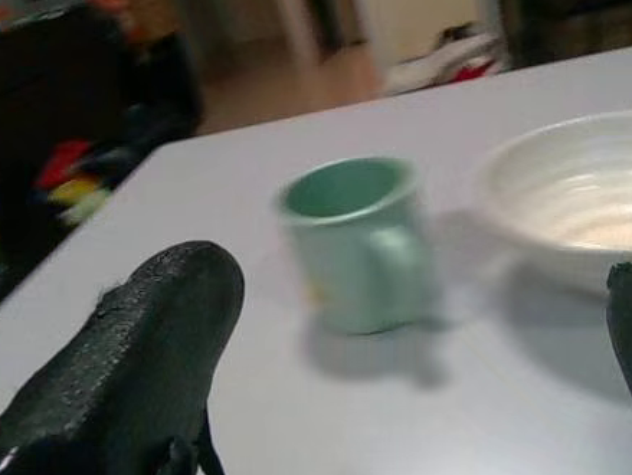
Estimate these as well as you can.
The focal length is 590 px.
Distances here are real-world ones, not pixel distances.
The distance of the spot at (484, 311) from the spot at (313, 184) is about 14 centimeters.
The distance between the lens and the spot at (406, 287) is 35 centimeters.
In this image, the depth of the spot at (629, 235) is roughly 34 centimeters.
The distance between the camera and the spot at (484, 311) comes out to 35 centimeters.
